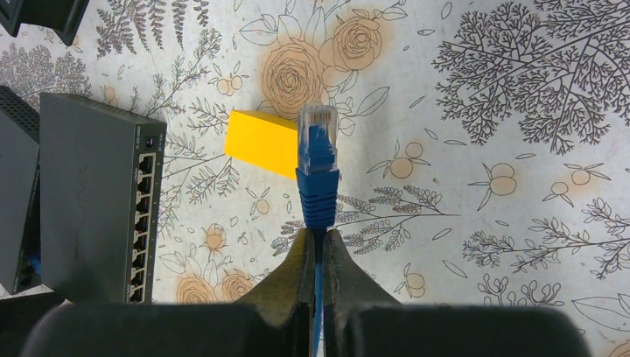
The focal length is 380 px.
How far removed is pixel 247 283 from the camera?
0.812ft

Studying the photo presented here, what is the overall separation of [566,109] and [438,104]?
52mm

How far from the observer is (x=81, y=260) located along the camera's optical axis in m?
0.284

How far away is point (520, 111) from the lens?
16.4 centimetres

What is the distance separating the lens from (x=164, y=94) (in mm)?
256

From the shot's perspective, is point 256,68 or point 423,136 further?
point 256,68

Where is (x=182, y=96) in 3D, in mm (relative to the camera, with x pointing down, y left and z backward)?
(-53, 86, -249)

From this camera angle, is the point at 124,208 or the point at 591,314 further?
the point at 124,208

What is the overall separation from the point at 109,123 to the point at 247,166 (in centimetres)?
9.6

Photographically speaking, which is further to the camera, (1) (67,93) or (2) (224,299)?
(1) (67,93)

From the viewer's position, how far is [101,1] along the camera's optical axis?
26.9 centimetres

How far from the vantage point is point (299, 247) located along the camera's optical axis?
12.0 cm

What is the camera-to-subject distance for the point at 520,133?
0.542 feet

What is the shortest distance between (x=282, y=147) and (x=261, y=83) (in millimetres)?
51

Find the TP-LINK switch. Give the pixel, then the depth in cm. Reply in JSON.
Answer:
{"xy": [88, 204], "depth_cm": 27.0}

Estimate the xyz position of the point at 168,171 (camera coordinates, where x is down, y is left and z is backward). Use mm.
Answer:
(-5, 102, -265)

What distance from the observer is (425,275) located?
0.193 metres

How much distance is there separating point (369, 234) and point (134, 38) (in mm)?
205
